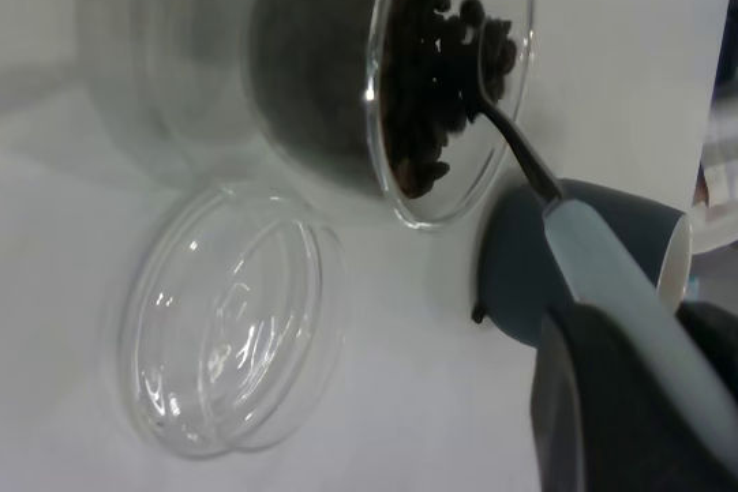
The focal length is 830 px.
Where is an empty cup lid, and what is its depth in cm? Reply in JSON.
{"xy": [231, 318], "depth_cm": 28.4}
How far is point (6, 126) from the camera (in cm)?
20.1
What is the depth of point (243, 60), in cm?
22.3
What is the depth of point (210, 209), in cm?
26.7
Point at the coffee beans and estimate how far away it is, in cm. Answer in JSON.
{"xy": [424, 98], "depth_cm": 20.5}
